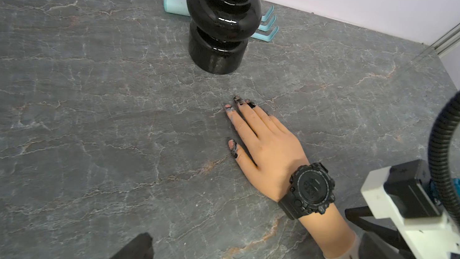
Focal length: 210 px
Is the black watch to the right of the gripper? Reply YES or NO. YES
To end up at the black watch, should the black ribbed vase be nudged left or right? right
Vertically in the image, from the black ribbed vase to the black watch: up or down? down
